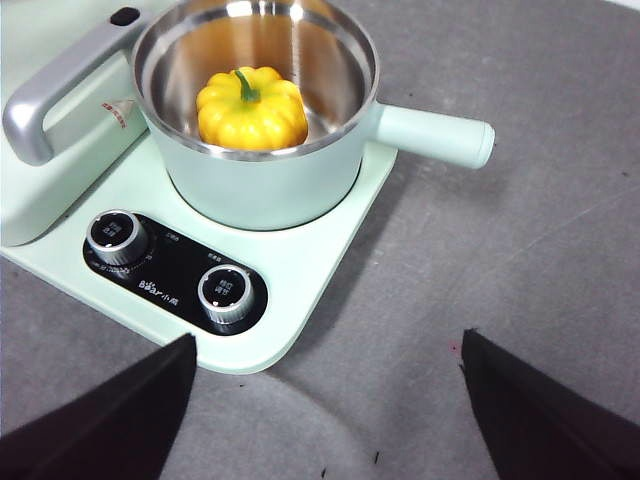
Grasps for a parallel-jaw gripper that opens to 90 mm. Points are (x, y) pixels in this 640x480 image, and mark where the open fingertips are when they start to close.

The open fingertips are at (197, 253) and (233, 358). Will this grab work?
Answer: No

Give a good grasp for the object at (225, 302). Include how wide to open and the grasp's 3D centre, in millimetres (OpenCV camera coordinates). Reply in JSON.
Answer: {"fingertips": [[180, 310], [274, 285]], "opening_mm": 61, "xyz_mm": [-65, 38, 292]}

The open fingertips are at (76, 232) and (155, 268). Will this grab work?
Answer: Yes

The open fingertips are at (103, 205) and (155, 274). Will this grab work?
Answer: Yes

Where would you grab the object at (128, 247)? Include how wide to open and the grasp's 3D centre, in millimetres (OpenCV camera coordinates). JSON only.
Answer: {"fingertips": [[113, 204], [134, 284]], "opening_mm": 67, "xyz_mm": [-139, 3, 307]}

